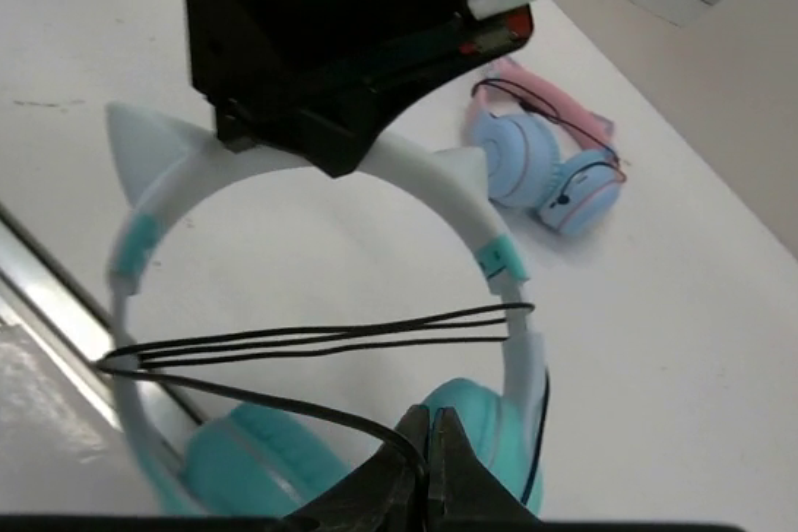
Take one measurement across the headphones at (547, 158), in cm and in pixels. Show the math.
Actual span ≈ 16.2 cm
Endpoints: (471, 107), (614, 203)
Apparent span = sqrt((614 - 471)^2 + (203 - 107)^2) = 172 px
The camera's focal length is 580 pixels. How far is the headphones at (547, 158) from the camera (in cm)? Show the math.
Depth = focal length * actual span / apparent span = 580 * 16.2 / 172 = 54.6 cm
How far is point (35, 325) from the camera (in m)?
0.337
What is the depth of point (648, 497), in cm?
48.8
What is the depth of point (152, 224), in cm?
22.3
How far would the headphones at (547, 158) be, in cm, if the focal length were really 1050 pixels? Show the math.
Depth = focal length * actual span / apparent span = 1050 * 16.2 / 172 = 98.9 cm
